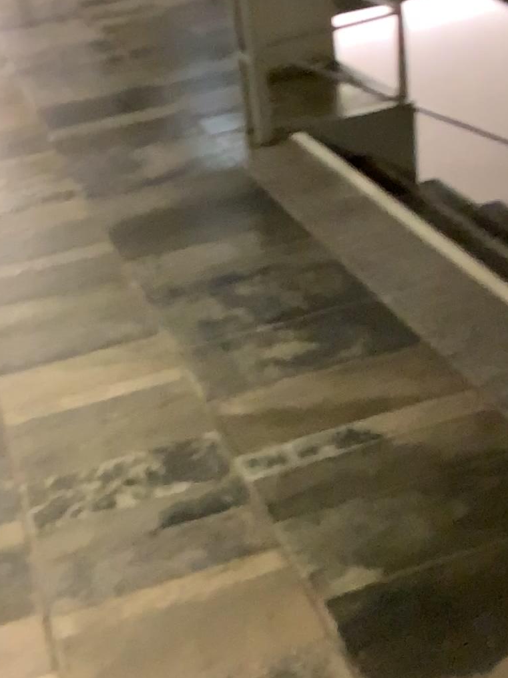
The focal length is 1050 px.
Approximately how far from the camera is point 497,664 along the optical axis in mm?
1711

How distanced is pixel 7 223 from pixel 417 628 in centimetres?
228

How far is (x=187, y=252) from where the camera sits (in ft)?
10.5

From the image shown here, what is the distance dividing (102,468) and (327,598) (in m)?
0.64

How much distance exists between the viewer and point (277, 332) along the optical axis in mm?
2729

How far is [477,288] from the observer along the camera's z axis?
9.18 ft

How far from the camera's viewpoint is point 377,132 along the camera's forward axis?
419cm

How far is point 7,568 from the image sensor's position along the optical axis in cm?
202

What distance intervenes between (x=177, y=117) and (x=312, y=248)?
1.44 m

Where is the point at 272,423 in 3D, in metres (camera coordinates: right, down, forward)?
(0.04, 0.19, 2.37)

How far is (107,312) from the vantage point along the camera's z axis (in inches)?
115

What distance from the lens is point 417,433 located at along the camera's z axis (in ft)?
7.50

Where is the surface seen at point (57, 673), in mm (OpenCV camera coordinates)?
(-335, 569, 1779)

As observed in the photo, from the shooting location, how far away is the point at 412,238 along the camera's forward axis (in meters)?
3.12

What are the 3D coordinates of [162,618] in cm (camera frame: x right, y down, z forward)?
(-16, 50, 187)
